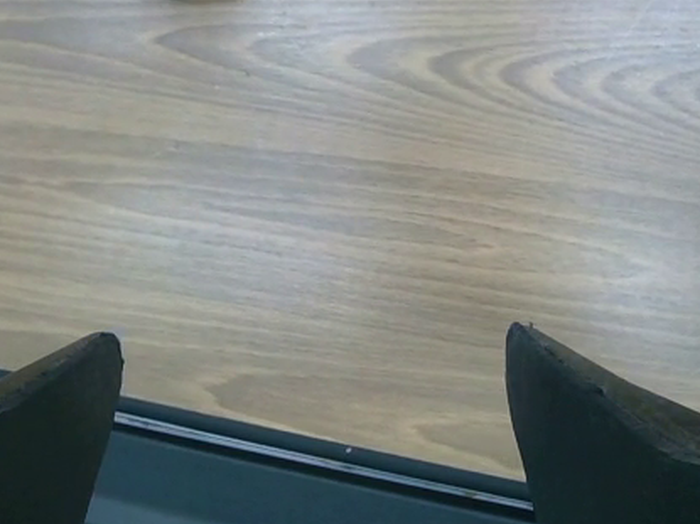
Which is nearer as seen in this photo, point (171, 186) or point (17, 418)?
point (17, 418)

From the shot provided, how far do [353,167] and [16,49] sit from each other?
0.175m

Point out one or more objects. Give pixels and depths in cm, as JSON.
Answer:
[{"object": "dark metal rail", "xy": [299, 442], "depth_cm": 34.1}]

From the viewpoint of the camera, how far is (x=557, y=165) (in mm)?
285

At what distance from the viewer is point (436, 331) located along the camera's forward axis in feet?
1.025

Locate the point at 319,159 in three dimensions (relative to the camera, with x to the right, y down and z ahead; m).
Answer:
(-0.014, -0.047, 0.303)

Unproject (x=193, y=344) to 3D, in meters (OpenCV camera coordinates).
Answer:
(-0.080, 0.042, 0.338)

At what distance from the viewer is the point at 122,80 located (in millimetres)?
311

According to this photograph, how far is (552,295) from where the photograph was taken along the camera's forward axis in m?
0.298

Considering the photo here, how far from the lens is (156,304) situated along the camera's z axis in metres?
0.336

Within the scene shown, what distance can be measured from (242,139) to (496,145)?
0.115m

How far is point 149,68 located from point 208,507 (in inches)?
9.05

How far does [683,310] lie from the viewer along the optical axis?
0.289m

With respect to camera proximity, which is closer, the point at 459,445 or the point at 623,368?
the point at 623,368

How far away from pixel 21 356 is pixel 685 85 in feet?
1.148

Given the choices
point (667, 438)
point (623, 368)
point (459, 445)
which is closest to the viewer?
point (667, 438)

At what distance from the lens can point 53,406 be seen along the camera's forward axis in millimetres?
116

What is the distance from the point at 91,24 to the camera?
1.009 feet
